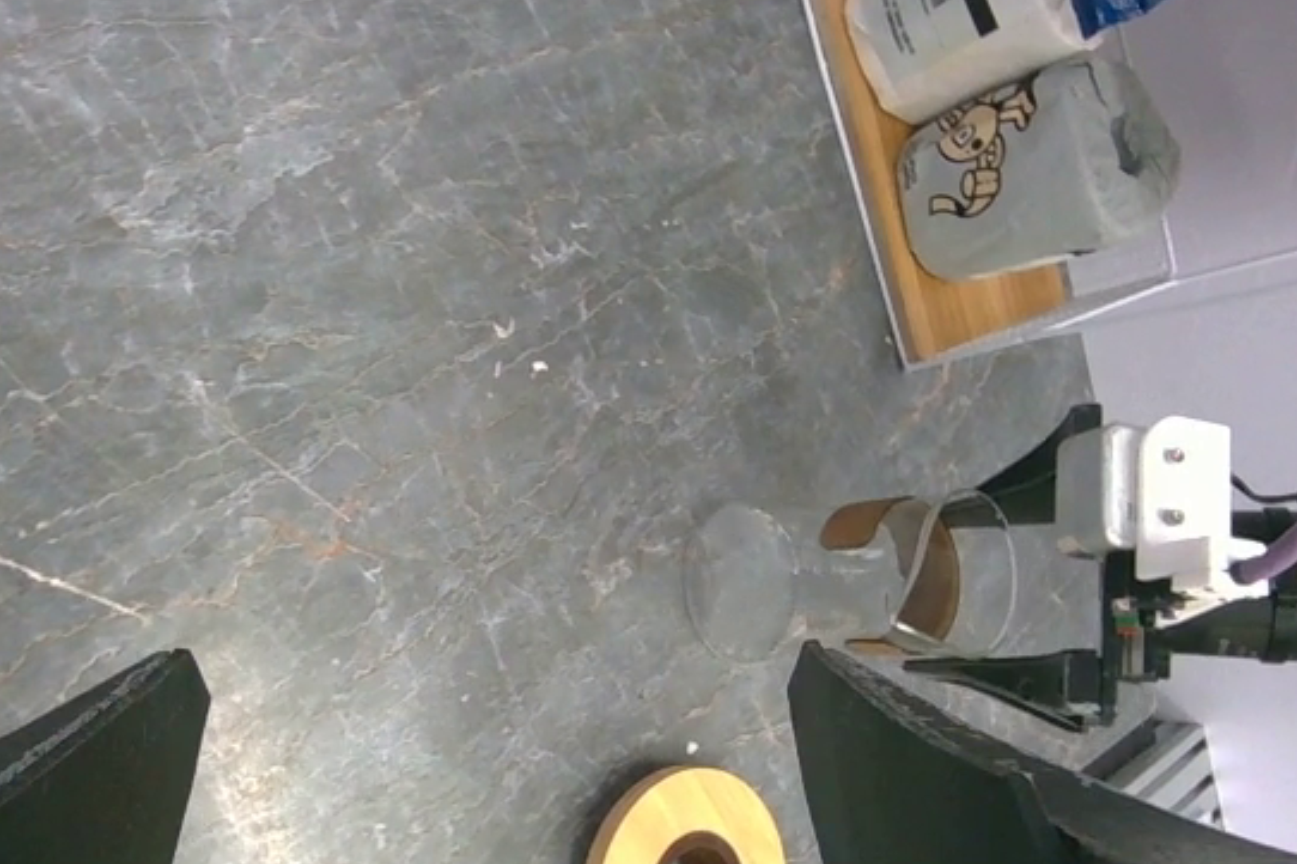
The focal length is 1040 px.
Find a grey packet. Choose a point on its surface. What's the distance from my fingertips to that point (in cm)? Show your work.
Where the fingertips would meet: at (494, 668), depth ≈ 14.9 cm
Grey packet: at (1037, 171), depth ≈ 55.6 cm
Ahead = object depth - fingertip depth = 55.6 - 14.9 = 40.7 cm
Right of the fingertips ≈ 28.9 cm
Down from the fingertips ≈ -21.8 cm
Distance = √(ahead² + right² + down²) = √(40.7² + 28.9² + (-21.8)²) = 54.5 cm
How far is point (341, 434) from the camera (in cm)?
42.4
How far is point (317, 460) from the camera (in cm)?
41.8
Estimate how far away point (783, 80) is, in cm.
59.3
